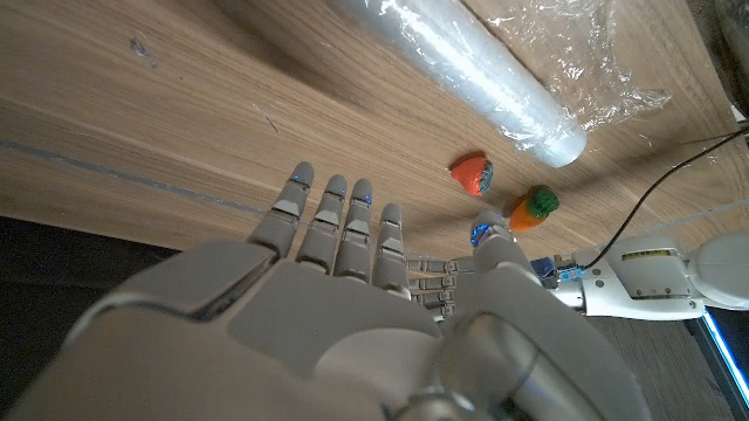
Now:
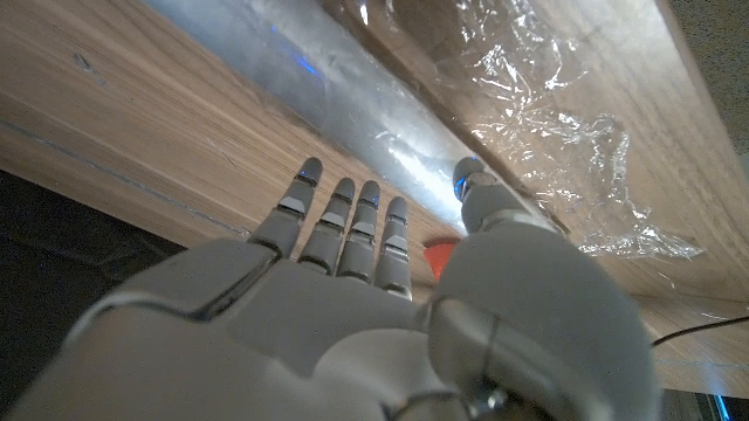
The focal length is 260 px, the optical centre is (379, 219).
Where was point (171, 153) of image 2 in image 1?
[211, 133]
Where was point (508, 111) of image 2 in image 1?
[527, 4]
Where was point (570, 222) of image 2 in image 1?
[572, 102]
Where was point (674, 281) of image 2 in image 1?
[650, 138]
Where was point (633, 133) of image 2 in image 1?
[619, 2]
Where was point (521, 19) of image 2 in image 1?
out of view
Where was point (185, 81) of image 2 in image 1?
[242, 43]
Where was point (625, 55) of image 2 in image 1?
out of view
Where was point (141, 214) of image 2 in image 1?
[158, 225]
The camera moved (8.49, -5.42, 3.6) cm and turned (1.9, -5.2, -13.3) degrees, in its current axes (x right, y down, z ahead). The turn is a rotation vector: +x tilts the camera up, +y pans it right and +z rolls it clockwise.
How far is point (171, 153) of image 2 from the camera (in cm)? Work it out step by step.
Match in image 1: (211, 133)
Lens distortion: small
Without the rotation = (211, 133) rotated by (-1.9, 5.2, 13.3) degrees = (266, 115)
Disparity in x = 266 - 171 = 95 px
Pixels from centre = 266 - 379 = -113 px
Depth = (focal length · move right - pixels from centre · move ahead) / disparity = (260 · 8.49 - (-113) · 3.6) / 95 = (2207.4 - (-406.8)) / 95 = 2614.2 / 95 = 27.5 cm
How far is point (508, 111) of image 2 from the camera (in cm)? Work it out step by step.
Match in image 1: (527, 4)
Lens distortion: small, but non-square pixels can throw off triangulation
Estimated depth ≈ 15.4 cm
